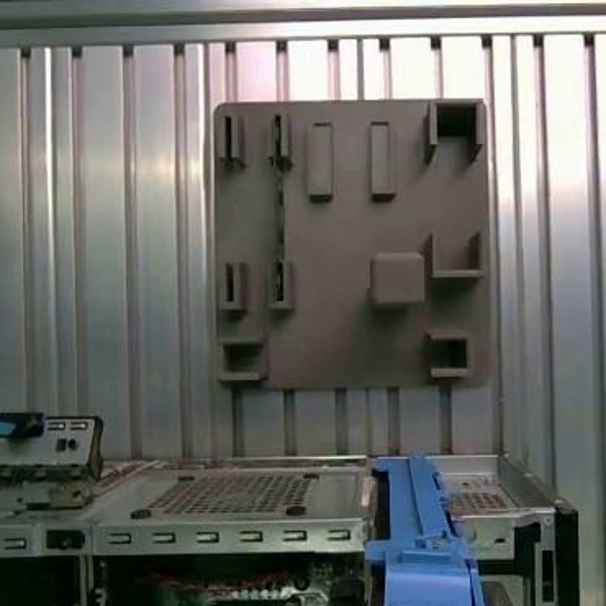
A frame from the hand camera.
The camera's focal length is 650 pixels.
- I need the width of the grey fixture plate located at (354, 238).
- Approx. 7.9 inches.
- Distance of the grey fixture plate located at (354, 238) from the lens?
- Approx. 19.1 inches.
